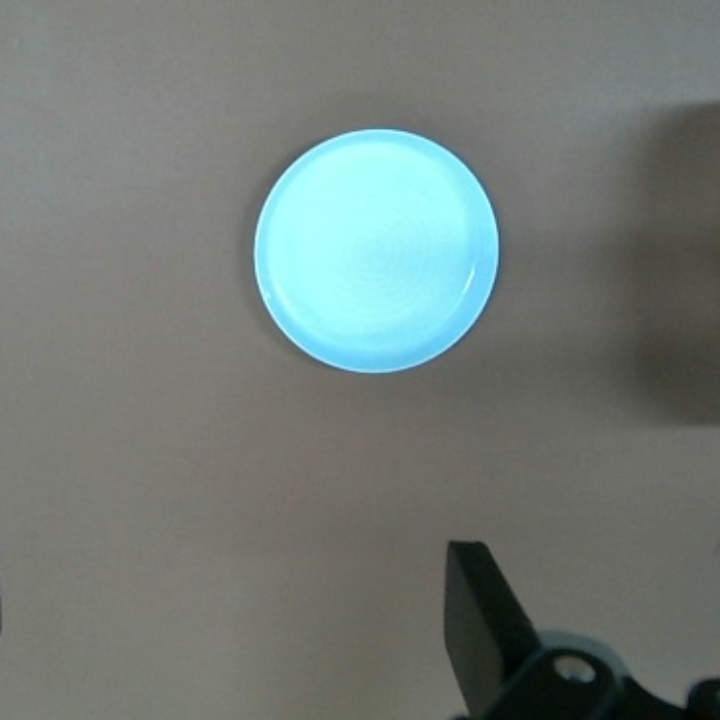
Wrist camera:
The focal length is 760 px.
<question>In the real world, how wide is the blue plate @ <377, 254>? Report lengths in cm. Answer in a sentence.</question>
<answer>Width-wise, the blue plate @ <377, 254> comes in at 18.7 cm.</answer>
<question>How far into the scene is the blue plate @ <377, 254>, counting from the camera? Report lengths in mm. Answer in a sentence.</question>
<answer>The blue plate @ <377, 254> appears at a camera distance of 593 mm.</answer>
